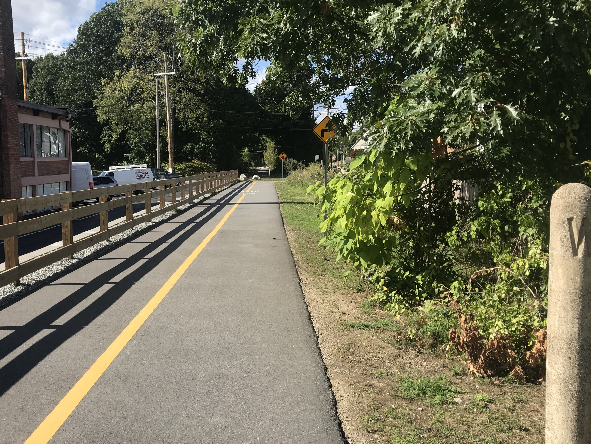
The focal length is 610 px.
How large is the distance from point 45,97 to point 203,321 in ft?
243

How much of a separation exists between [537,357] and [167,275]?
6.15 meters

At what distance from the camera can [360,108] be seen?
8.16 metres

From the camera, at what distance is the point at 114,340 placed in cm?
602

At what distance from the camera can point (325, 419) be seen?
423 centimetres

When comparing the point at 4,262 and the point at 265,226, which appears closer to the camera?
the point at 4,262

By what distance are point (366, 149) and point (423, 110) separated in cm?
193

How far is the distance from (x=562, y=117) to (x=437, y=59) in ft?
4.03

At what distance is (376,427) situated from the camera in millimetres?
4137

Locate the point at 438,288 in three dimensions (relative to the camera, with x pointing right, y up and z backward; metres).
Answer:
(1.60, -0.75, -6.86)

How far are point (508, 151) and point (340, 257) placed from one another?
114 inches

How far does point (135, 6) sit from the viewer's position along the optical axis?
6065 centimetres

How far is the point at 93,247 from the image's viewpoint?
12.4 metres

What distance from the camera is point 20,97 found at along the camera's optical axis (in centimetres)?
7379

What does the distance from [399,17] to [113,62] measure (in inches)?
2755

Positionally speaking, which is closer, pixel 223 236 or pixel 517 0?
pixel 517 0

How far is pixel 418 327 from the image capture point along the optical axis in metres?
6.42

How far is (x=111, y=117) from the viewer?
5802cm

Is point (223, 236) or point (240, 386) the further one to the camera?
point (223, 236)

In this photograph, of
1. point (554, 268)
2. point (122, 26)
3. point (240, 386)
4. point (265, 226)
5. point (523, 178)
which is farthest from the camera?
point (122, 26)

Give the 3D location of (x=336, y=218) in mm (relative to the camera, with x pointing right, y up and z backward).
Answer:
(486, 34, -7349)

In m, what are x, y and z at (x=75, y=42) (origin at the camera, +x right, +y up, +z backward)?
(-26.44, 21.42, -72.62)

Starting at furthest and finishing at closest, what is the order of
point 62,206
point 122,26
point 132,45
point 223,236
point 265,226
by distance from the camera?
point 122,26 → point 132,45 → point 265,226 → point 223,236 → point 62,206
